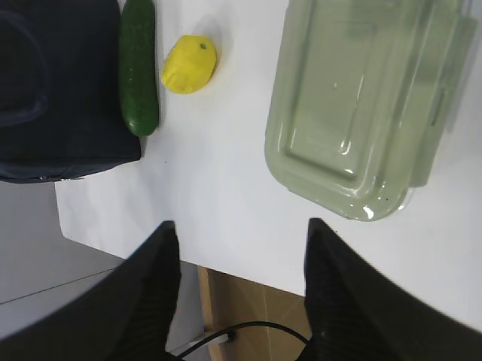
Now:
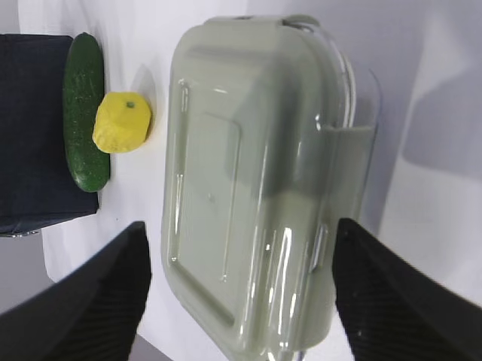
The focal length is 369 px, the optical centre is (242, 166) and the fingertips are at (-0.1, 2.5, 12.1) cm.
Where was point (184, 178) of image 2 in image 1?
[304, 79]
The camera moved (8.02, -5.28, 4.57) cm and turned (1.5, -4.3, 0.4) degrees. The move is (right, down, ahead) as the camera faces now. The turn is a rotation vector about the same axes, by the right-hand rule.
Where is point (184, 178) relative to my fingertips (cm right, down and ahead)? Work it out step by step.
Same point in image 1: (304, 79)
Lens distortion: small
Without the rotation = (304, 79) rotated by (-1.5, 4.3, -0.4) degrees = (332, 87)
Parallax in x = 332 − 184 = 148 px
Pixels from centre = 332 − 242 = 90 px
Depth = (focal length × move right − pixels from centre × move ahead) ÷ parallax = (369 × 8.02 − 90 × 4.57) ÷ 148 = (2959.38 − 411.3) ÷ 148 = 2548.08 ÷ 148 = 17.2 cm
Right of the camera = (x − centre x) × depth ÷ focal length = (184 − 242) × 17.2 ÷ 369 = -2.7 cm
Down from the camera = (y − centre y) × depth ÷ focal length = (178 − 166) × 17.2 ÷ 369 = 0.6 cm
Offset = (right, down, depth) − fingertips = (-2.7, 0.6, 17.2) − (-0.1, 2.5, 12.1) = (-2.6, -1.9, 5.1) cm
Between the fingers? no
